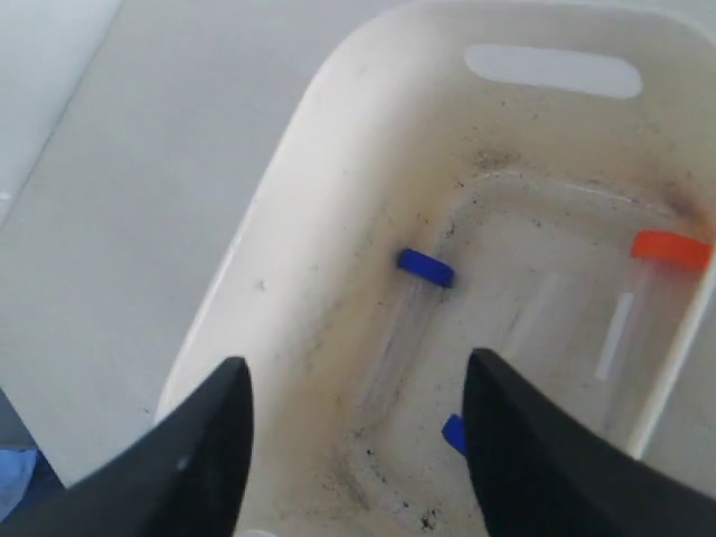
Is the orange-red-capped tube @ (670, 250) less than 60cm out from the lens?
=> yes
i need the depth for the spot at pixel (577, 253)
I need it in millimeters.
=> 307mm
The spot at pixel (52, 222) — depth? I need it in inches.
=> 24.9in
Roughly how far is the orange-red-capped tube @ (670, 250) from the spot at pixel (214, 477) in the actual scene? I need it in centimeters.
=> 25.2cm
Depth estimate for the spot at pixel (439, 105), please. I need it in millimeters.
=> 288mm
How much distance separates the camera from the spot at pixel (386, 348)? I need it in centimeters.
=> 34.7cm
